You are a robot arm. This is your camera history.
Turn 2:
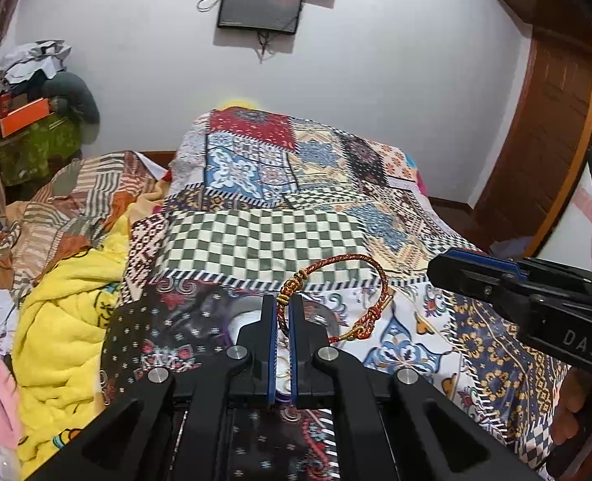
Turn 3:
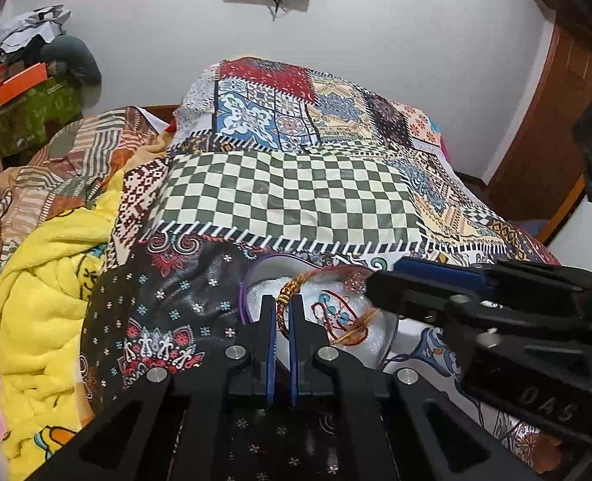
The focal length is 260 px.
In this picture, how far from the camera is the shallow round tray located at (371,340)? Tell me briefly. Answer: 0.151 m.
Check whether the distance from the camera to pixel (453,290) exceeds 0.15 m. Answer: no
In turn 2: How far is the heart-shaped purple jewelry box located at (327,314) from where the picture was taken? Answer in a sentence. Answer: It's 0.237 m away.
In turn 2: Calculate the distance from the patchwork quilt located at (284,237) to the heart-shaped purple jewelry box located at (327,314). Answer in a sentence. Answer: I get 0.121 m.
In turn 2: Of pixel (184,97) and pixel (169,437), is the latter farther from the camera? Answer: no
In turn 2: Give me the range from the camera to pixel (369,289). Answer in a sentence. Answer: I'd estimate 0.281 m.
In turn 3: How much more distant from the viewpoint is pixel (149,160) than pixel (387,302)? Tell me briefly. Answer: Estimated 0.272 m.
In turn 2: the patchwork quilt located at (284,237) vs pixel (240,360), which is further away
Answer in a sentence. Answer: I think the patchwork quilt located at (284,237).
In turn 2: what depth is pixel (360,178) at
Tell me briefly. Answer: Somewhere near 0.667 m.
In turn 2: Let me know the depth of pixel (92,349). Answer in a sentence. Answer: Pixel (92,349) sits about 0.219 m away.
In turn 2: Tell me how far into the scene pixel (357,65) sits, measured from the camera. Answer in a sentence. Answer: The camera is 1.181 m from pixel (357,65).
